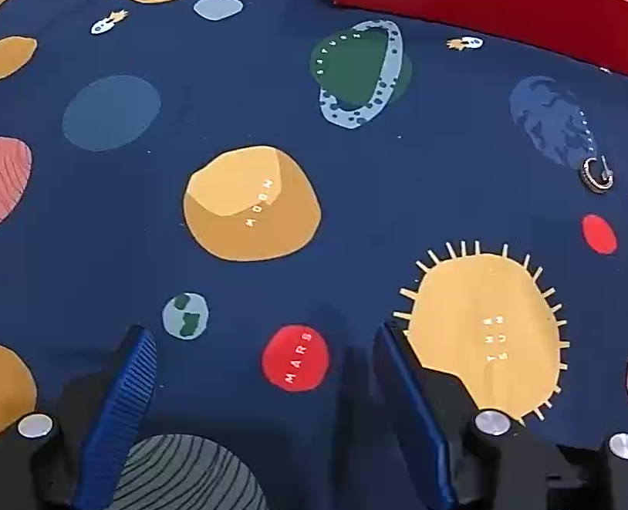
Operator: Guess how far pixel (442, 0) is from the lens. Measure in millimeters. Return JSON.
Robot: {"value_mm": 207}
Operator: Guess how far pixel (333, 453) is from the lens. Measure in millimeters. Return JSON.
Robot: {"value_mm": 127}
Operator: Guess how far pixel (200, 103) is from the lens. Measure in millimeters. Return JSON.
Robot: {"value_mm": 177}
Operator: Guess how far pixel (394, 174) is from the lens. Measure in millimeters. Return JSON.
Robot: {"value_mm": 174}
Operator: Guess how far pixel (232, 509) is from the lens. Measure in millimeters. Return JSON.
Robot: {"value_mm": 115}
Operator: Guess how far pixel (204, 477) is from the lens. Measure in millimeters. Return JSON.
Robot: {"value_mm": 118}
